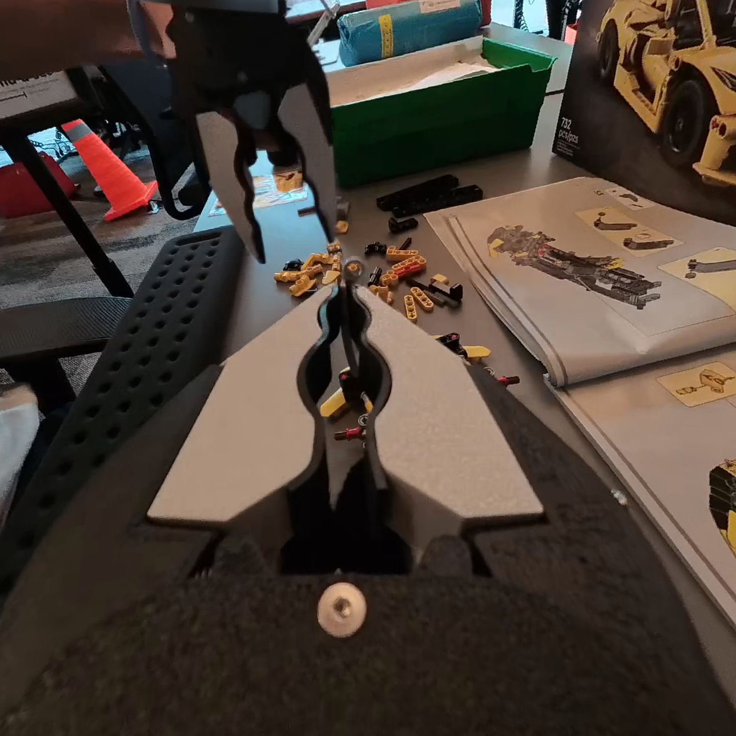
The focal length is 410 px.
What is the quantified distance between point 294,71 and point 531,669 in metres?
0.303

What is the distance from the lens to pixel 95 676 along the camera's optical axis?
4.6 cm

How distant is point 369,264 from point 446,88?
0.244 m

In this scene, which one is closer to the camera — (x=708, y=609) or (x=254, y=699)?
(x=254, y=699)

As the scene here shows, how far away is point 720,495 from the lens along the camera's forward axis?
21.2 centimetres

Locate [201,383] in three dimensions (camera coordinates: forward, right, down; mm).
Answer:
(90, -38, 3)

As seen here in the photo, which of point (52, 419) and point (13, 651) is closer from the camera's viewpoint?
point (13, 651)

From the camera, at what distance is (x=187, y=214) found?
129.9 cm

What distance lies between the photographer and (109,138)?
299.6 centimetres

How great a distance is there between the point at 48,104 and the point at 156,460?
2.273 feet

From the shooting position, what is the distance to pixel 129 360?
0.998ft

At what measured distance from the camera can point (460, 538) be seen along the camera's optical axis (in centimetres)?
6.5

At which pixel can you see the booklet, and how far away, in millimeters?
(624, 282), 313 millimeters

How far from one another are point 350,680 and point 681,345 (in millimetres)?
291

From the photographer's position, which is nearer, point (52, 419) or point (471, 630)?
point (471, 630)

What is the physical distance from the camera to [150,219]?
2.220m

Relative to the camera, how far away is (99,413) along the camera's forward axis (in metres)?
0.273

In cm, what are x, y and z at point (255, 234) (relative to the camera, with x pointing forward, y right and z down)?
(27.4, -8.1, -9.7)

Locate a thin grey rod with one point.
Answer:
[351, 269]
